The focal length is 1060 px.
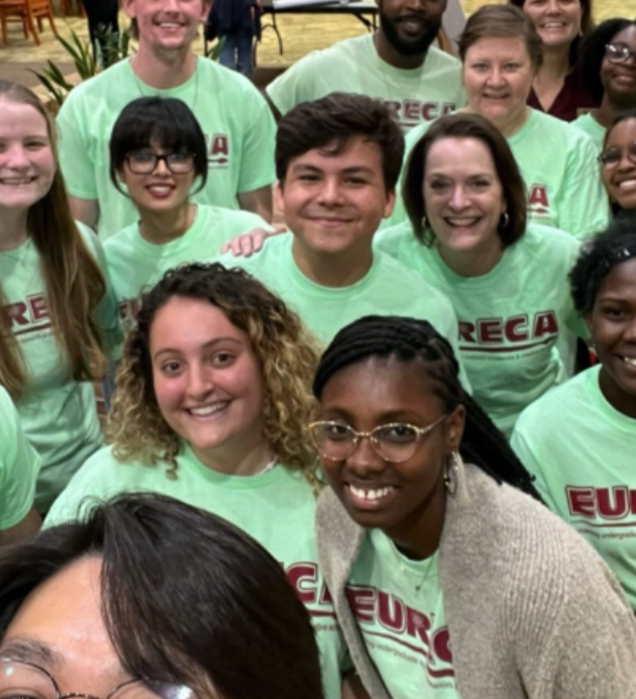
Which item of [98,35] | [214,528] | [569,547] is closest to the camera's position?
[214,528]

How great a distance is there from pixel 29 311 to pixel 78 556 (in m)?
1.57

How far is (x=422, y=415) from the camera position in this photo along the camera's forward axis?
170 cm

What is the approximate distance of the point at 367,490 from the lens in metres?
1.72

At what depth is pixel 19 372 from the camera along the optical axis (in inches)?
99.4

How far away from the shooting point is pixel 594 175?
325 centimetres

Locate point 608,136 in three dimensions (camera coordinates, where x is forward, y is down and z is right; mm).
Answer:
(3259, -648, 885)

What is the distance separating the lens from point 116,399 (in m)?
2.09

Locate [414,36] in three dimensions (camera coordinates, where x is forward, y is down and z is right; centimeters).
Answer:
(356, -104, 32)

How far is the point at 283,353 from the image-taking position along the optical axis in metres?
2.02

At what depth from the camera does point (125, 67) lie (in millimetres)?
3408

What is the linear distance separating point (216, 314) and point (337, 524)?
0.45 metres

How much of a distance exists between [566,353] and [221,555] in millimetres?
2018

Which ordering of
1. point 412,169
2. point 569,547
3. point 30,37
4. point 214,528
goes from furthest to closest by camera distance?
point 30,37 → point 412,169 → point 569,547 → point 214,528

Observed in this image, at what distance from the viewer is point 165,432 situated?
6.78 feet

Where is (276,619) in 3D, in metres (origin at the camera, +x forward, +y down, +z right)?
(1.03, 0.26, -0.04)

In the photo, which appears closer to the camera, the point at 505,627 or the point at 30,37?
the point at 505,627

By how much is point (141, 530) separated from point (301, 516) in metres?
0.94

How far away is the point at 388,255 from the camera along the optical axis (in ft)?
9.12

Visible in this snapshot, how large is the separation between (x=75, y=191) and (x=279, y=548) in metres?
1.78

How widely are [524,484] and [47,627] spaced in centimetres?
111

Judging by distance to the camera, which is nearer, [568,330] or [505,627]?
[505,627]

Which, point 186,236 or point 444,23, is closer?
point 186,236
